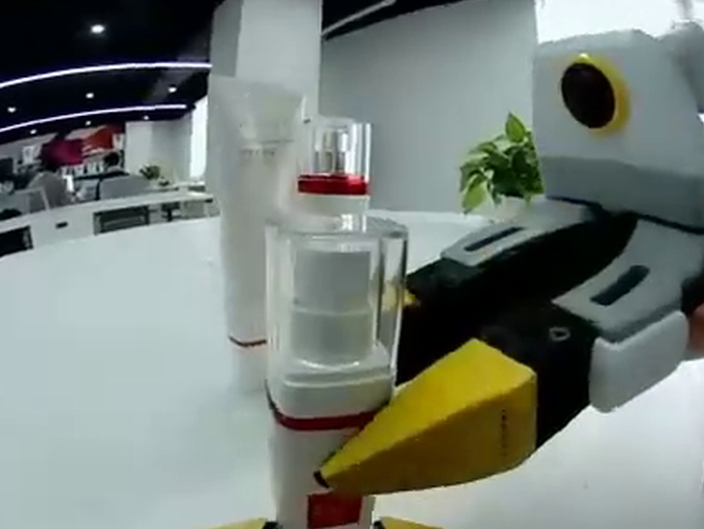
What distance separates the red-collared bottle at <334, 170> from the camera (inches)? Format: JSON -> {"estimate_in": 9.1}
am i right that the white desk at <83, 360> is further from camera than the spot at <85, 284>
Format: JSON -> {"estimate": false}
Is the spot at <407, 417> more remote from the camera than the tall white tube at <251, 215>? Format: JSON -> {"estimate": false}
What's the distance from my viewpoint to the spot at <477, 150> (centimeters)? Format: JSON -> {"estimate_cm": 117.4}
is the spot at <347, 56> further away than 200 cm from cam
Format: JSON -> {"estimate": true}
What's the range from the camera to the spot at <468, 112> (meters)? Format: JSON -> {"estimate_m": 2.449}
